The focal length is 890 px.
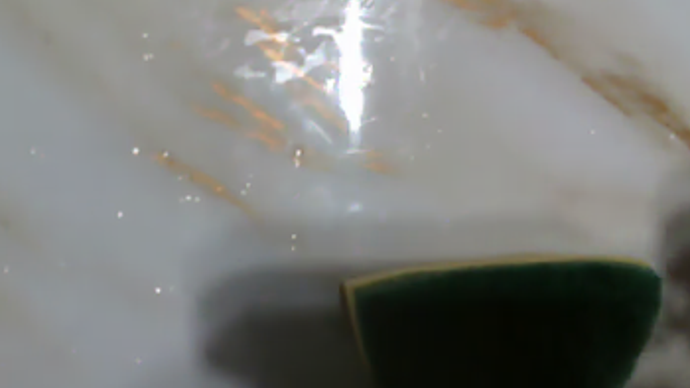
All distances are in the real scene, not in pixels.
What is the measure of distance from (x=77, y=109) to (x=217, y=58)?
0.115 feet

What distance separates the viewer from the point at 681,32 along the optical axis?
0.22 meters

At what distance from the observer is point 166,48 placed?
213mm

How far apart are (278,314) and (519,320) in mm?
78

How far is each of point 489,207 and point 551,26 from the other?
0.05 metres

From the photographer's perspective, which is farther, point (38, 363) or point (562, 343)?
point (38, 363)

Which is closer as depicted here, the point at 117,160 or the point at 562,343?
the point at 562,343

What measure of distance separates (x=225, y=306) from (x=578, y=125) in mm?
97

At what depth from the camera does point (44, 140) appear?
21.2 cm

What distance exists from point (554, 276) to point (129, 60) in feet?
0.38

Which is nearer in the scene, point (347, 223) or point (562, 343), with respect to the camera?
point (562, 343)

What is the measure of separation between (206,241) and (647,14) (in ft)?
0.40

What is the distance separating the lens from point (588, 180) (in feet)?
0.72

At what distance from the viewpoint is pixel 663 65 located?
0.22 meters

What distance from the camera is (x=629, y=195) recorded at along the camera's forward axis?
221mm

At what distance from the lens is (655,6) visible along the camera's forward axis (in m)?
0.22

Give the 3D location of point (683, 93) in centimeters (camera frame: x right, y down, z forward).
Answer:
(8.4, -2.5, 22.2)

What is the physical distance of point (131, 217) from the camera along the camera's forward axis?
0.21 meters

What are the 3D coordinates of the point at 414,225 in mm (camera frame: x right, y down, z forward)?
(17, 8, 218)

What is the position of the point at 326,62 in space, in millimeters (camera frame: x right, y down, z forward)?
(-5, -32, 216)

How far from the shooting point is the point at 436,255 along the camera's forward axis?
0.716ft
